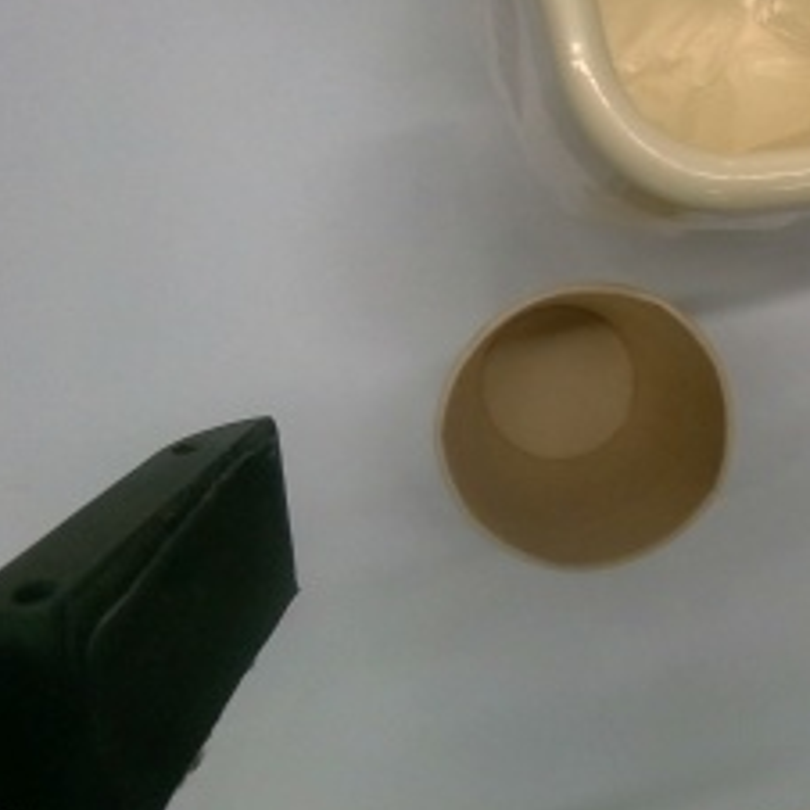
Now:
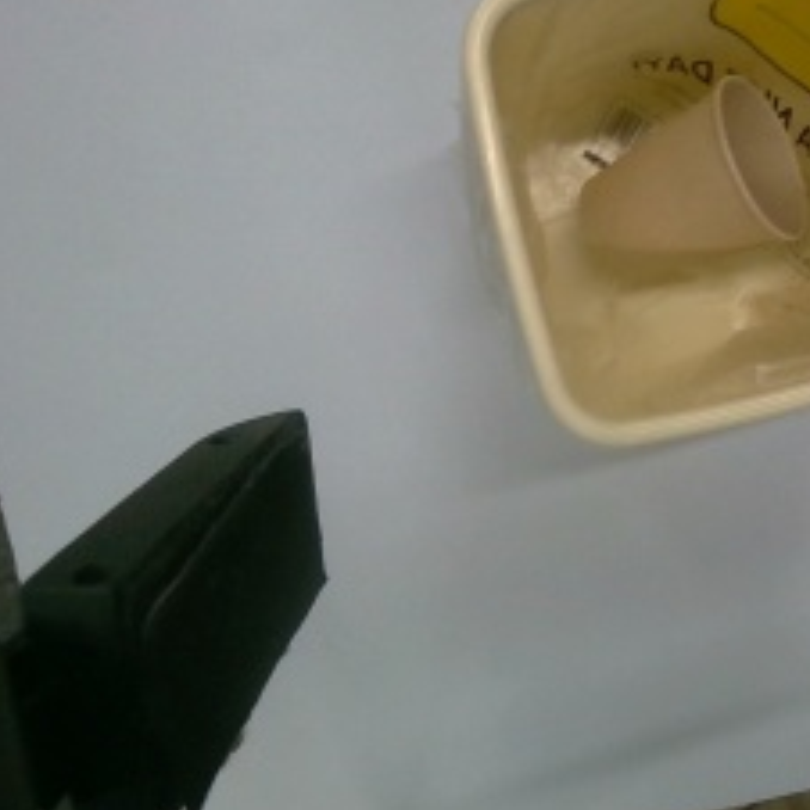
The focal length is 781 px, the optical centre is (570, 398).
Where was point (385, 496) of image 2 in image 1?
[300, 365]
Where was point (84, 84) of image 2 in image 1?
out of view
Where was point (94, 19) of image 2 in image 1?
out of view
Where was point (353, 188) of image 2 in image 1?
out of view
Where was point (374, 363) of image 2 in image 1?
[286, 151]
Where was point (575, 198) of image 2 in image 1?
out of view
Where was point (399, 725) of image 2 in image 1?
[318, 705]
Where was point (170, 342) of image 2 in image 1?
out of view
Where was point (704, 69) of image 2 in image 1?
out of view
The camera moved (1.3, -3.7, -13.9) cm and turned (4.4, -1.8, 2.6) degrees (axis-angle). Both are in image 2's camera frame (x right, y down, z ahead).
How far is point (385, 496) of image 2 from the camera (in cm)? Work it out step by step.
In image 1: (300, 365)
Lens distortion: small
Without the rotation = (300, 365) rotated by (-4.4, 1.8, -2.6) degrees = (327, 437)
Parallax in y = 437 - 496 = -59 px
Pixels from centre = 437 - 398 = 39 px
Depth = (focal length · move down - pixels from centre · move ahead) / parallax = (781 · (-3.7) - 39 · (-13.9)) / (-59) = (-2889.7 - (-542.1)) / (-59) = -2347.6 / (-59) = 39.8 cm
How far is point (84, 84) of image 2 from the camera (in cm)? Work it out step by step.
In image 1: out of view, so can't triangulate
Estimated depth ≈ 36.4 cm
